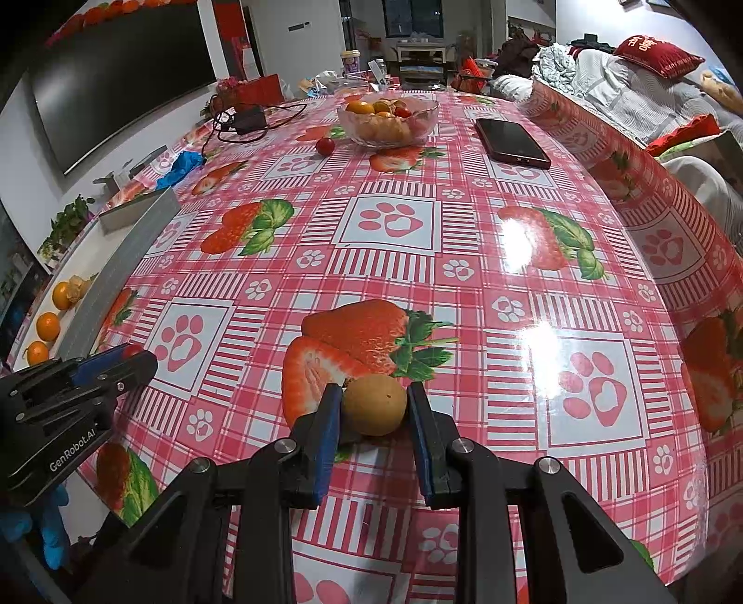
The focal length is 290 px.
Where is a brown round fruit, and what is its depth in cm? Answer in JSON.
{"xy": [375, 405], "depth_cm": 10.4}
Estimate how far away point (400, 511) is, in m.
0.10
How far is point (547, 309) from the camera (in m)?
0.15
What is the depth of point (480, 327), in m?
0.15
